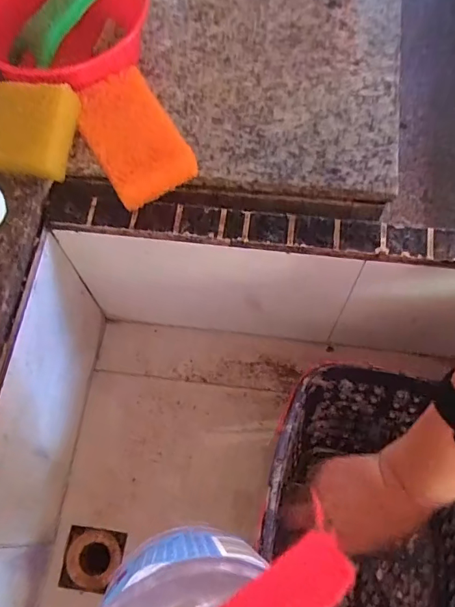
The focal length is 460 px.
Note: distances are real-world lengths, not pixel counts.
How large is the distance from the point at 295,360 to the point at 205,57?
0.350 meters

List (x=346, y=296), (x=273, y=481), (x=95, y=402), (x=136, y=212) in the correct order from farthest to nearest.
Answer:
1. (x=95, y=402)
2. (x=346, y=296)
3. (x=136, y=212)
4. (x=273, y=481)

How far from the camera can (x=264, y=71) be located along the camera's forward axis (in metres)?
0.519

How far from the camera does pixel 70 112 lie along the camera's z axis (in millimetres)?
436

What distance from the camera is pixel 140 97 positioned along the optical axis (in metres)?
0.463

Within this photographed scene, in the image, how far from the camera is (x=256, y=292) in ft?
1.660

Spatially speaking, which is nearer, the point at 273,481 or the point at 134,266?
the point at 273,481

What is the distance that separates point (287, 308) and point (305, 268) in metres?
0.088

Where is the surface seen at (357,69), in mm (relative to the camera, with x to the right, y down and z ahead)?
(131, -232, 517)

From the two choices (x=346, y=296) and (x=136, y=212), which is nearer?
(x=136, y=212)

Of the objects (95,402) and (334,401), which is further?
(95,402)

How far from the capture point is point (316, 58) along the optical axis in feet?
1.727

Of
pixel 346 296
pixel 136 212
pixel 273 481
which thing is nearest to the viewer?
pixel 273 481

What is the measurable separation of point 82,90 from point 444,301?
0.402 metres

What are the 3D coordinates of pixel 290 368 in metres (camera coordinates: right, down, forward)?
(0.078, 0.083, 0.575)

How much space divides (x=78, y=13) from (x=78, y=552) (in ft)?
1.822

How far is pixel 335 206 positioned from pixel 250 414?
252 millimetres

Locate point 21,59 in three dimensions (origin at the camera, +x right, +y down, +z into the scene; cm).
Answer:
(-20.2, -23.4, 49.4)

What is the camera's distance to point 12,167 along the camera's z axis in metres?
0.432

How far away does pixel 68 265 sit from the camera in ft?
1.670

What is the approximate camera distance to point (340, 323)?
1.778 ft

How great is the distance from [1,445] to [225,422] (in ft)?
0.818

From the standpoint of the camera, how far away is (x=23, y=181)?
1.435 feet
